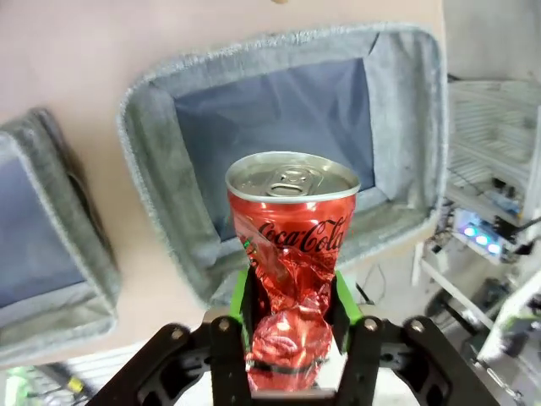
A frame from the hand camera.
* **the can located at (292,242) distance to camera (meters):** 0.121
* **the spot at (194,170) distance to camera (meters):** 0.289
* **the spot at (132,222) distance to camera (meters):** 0.296
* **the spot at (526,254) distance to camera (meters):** 1.954
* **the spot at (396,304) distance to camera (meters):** 2.092
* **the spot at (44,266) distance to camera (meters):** 0.274
